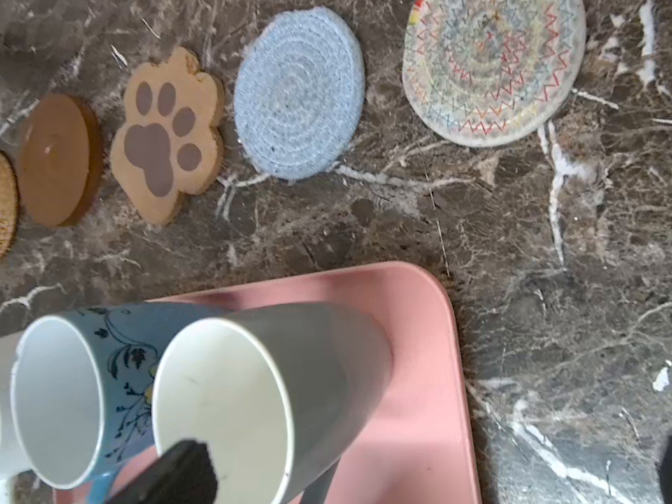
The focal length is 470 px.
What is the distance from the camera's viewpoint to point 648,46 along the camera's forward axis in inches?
7.60

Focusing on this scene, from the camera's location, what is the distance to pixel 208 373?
0.829ft

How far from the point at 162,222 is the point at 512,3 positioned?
29.6 centimetres

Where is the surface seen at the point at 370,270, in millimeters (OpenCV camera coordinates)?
(23, 9, 280)

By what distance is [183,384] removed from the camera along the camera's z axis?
0.806 ft

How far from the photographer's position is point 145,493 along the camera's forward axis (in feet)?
0.295

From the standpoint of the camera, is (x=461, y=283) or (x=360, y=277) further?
(x=360, y=277)

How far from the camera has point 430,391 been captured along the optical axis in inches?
10.68

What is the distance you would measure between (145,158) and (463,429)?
304mm

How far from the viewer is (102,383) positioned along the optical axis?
25.9 cm

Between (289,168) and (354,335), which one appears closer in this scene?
(354,335)

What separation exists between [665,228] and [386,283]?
152mm

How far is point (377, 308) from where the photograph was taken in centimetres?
28.8

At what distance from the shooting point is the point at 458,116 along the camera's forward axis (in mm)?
247

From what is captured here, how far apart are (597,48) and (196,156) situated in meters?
0.281

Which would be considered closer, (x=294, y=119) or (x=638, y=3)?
(x=638, y=3)

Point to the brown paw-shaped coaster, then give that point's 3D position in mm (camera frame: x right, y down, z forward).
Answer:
(166, 135), at (-123, -86, 389)

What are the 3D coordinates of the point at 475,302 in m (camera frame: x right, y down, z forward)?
(0.079, 0.026, 0.255)
